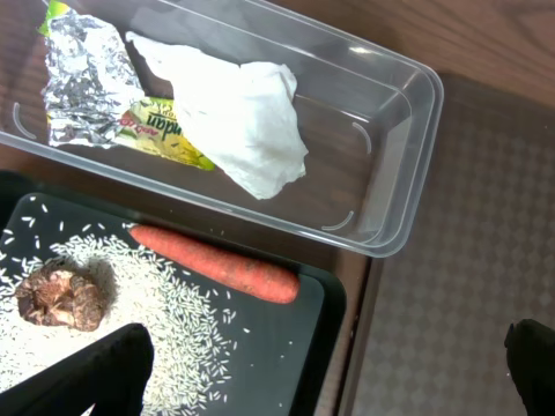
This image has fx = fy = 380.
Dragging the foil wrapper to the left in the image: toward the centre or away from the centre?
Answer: away from the centre
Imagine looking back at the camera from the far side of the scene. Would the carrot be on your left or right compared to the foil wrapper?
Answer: left
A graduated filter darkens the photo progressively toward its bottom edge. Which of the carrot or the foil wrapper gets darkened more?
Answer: the carrot
